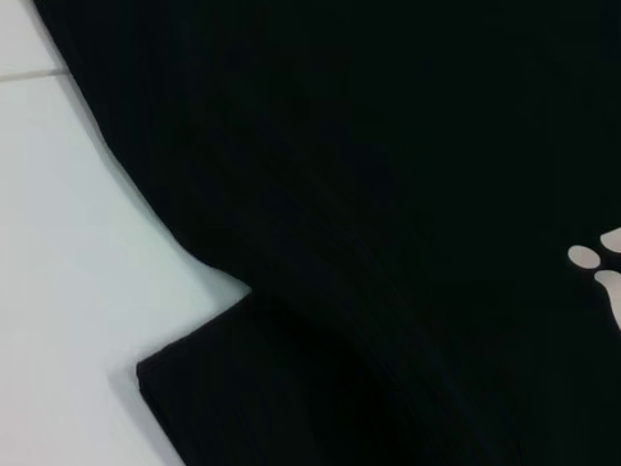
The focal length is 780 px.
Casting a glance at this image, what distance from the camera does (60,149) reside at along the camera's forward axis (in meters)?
0.306

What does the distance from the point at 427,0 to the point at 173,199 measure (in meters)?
0.210

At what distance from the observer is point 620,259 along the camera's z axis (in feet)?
1.168

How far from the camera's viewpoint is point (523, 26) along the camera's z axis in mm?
445

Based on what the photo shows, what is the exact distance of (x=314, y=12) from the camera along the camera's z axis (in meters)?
0.400

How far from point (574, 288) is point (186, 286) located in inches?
6.47

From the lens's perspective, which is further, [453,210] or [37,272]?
[453,210]

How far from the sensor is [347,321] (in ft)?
0.944

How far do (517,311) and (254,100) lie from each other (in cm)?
14.3

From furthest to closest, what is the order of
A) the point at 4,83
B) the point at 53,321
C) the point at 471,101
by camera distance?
the point at 471,101 → the point at 4,83 → the point at 53,321

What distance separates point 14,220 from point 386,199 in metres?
0.152

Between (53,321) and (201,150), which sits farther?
(201,150)

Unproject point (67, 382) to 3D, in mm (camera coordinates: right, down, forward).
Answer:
(-79, 48, 252)

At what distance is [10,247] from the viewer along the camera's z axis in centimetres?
27.4

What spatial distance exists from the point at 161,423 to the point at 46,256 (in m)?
0.074

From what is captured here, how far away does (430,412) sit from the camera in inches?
10.79

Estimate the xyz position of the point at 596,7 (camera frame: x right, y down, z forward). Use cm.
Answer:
(17.0, -13.6, 47.8)

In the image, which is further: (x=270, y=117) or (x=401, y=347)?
(x=270, y=117)

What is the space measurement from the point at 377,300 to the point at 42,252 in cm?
12.4

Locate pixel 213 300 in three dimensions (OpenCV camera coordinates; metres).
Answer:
(-0.036, 0.025, 0.285)

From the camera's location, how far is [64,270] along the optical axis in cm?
27.5

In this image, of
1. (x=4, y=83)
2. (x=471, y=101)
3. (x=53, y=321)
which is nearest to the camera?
(x=53, y=321)

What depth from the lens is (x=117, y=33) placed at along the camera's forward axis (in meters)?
0.351
